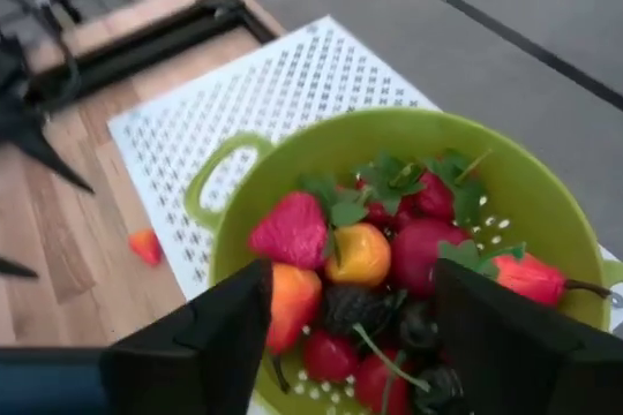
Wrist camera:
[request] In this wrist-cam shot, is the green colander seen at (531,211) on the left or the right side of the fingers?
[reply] right
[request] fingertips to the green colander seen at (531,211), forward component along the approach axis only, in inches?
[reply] about 2.3 in
